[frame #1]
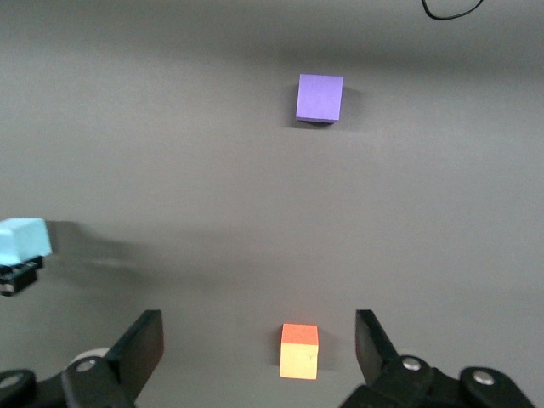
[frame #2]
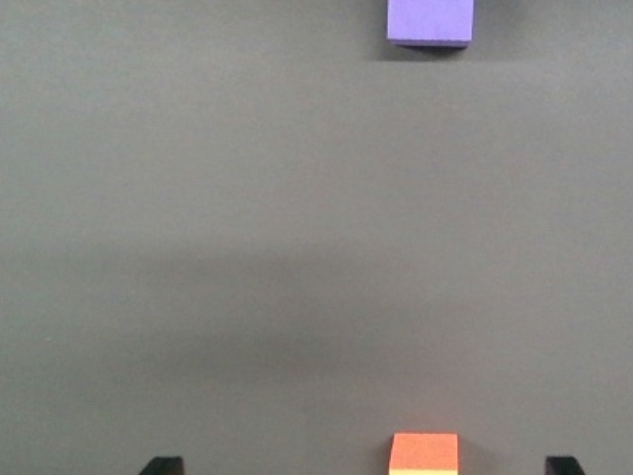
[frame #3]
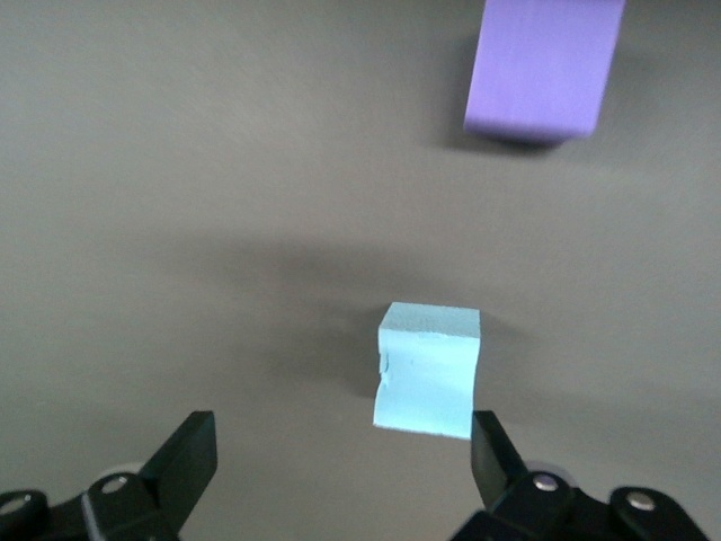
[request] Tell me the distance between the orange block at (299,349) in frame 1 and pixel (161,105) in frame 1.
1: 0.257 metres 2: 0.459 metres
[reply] 2
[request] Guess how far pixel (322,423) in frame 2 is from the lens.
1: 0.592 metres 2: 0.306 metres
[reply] 1
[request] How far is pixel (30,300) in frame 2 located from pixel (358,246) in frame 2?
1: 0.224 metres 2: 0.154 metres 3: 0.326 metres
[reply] 3
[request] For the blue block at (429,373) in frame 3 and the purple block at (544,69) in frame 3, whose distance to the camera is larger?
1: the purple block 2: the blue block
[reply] 2
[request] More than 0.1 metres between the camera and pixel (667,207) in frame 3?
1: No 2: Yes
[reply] 2
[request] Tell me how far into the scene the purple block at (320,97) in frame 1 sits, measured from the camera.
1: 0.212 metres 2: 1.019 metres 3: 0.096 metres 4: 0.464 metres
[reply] 4
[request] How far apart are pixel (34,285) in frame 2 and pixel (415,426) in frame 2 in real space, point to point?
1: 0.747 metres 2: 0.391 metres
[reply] 2
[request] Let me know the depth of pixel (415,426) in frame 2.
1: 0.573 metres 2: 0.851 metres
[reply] 1
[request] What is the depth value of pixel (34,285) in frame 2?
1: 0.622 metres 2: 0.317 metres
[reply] 1
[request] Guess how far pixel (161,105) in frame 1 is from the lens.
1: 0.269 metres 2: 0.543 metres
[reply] 2
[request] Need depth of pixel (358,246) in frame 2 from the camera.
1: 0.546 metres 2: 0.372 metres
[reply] 1
